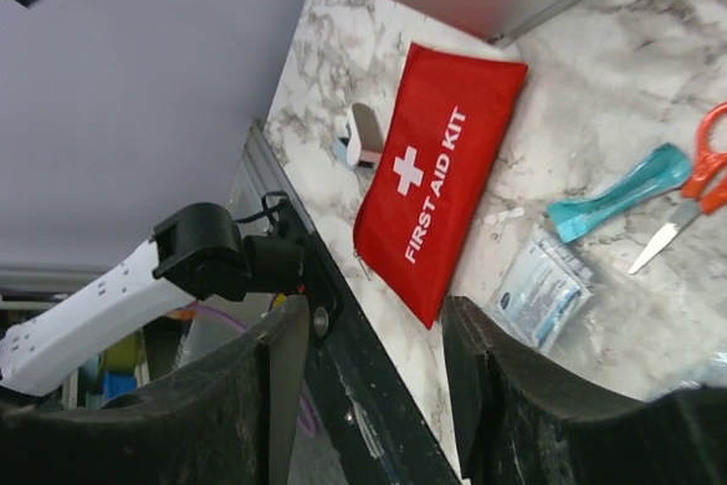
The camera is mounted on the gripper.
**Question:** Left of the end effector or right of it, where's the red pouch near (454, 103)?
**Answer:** I'm going with right.

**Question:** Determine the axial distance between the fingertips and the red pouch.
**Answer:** That'd be 0.203 m.

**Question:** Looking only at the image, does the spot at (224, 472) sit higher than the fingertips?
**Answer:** No.

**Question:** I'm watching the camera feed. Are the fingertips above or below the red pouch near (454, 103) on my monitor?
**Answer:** In the image, the fingertips are below the red pouch near (454, 103).

